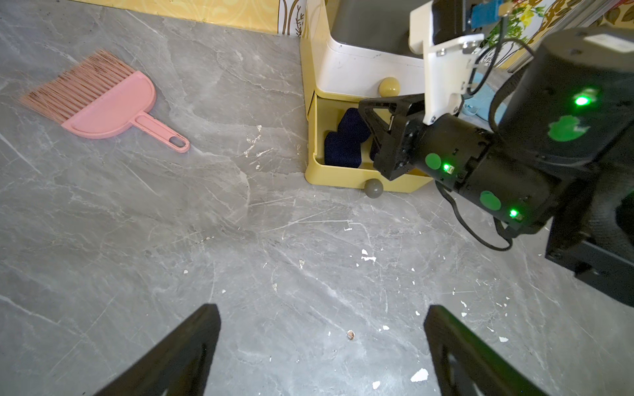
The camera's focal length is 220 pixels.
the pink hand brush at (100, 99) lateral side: Left.
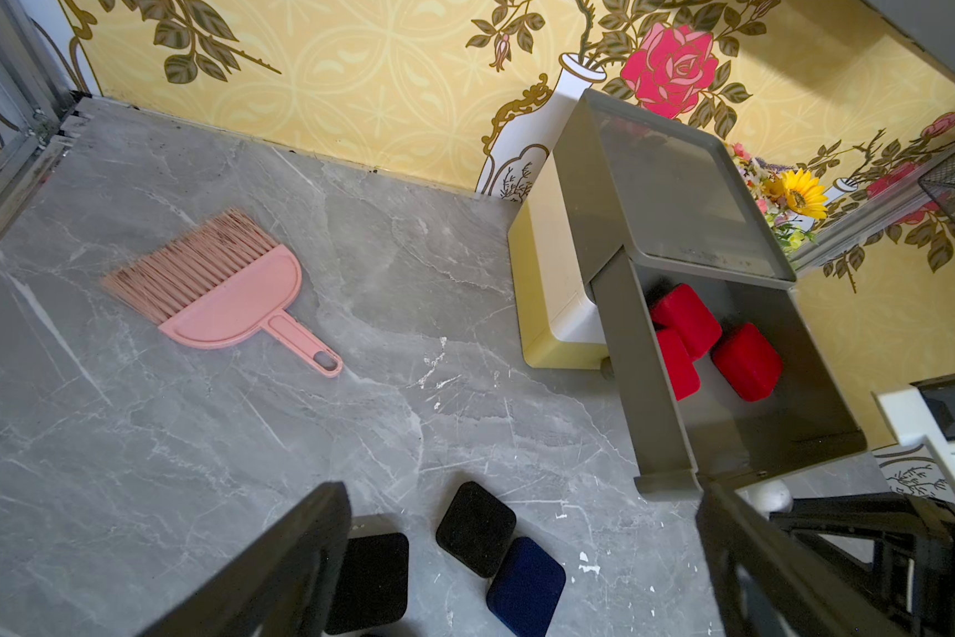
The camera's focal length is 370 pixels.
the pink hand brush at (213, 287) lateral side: Left.
